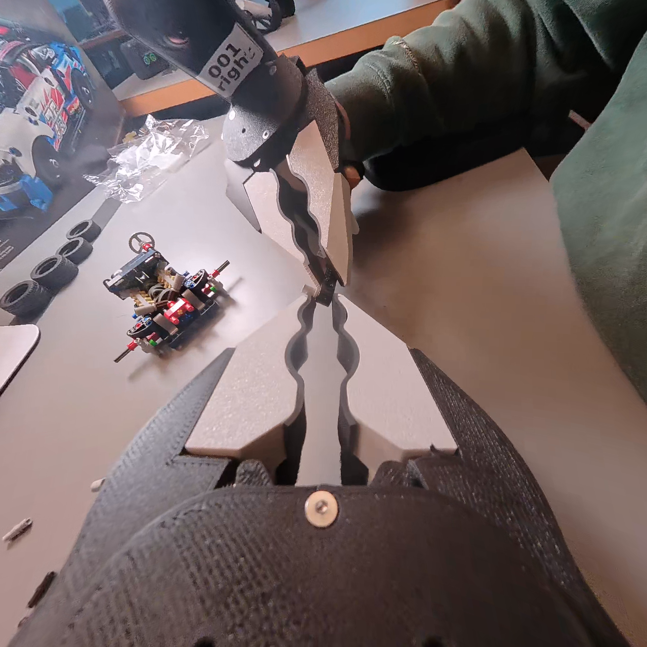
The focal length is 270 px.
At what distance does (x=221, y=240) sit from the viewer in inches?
12.85

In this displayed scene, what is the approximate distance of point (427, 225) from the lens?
0.26m

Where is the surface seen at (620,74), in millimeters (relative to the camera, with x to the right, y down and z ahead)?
(261, -219, 238)

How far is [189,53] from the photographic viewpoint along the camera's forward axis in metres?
0.15

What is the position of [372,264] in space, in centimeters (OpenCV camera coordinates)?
(4.5, -5.5, 25.1)

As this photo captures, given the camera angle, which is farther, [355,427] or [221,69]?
[221,69]

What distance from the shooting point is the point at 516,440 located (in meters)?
0.15

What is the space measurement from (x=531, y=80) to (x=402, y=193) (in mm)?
146

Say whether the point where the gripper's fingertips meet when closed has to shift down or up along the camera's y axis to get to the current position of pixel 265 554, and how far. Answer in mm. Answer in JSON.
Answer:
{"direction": "down", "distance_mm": 52}

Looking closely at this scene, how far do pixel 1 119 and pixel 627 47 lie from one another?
74.0 centimetres

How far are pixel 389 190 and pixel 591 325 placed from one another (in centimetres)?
22.0

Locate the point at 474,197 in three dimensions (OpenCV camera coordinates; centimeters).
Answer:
(14.9, -12.4, 26.8)

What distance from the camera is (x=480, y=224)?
9.71 inches

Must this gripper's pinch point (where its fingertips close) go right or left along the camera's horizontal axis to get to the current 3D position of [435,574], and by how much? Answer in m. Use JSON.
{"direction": "right", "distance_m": 0.018}

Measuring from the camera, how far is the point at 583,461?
0.14 m

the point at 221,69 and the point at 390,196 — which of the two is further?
the point at 390,196

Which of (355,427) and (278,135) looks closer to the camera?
(355,427)

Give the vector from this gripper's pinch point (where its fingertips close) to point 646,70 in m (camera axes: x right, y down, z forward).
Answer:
(0.222, -0.159, 0.034)

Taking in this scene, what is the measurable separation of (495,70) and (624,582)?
1.203 ft

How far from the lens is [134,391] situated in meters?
0.23

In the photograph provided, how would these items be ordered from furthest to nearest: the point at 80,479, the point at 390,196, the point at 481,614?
the point at 390,196 → the point at 80,479 → the point at 481,614

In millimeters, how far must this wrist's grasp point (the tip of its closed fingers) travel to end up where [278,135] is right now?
116

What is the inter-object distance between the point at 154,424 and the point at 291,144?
18.9 cm

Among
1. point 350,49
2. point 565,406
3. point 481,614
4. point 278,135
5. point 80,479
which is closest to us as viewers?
point 481,614

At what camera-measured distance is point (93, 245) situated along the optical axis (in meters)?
0.39

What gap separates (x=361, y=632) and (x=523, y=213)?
0.30m

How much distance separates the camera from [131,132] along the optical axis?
560 mm
